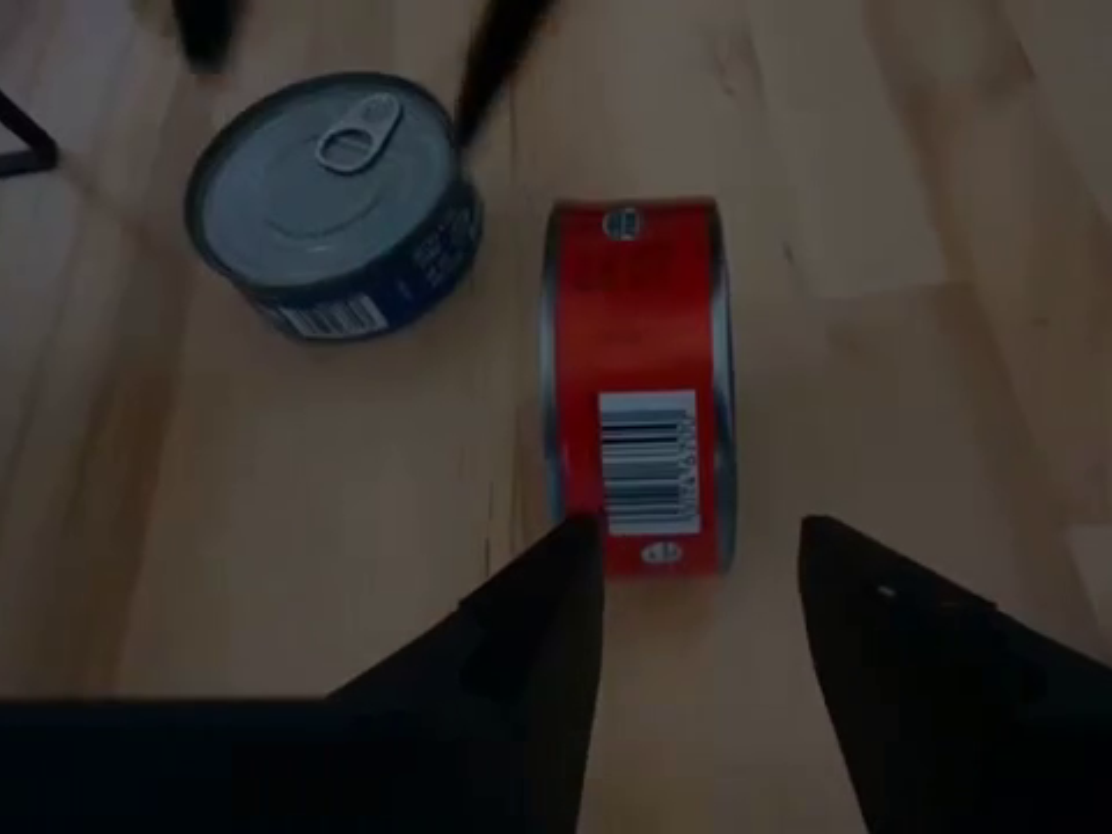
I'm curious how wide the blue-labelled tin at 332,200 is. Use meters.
0.079
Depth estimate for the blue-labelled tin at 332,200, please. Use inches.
8.7
